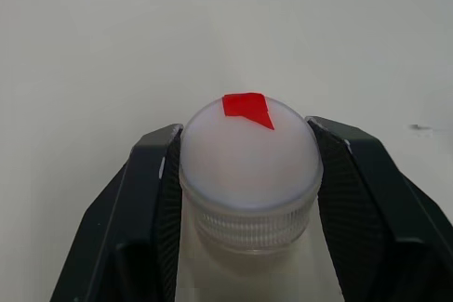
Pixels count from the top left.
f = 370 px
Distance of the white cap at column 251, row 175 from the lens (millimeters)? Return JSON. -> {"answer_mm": 81}
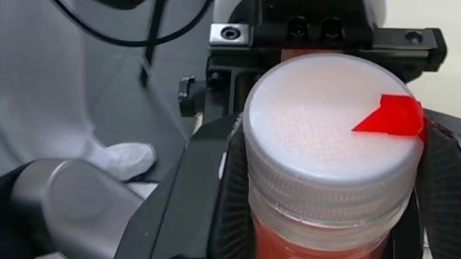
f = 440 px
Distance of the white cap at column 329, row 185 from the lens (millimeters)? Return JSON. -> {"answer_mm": 79}
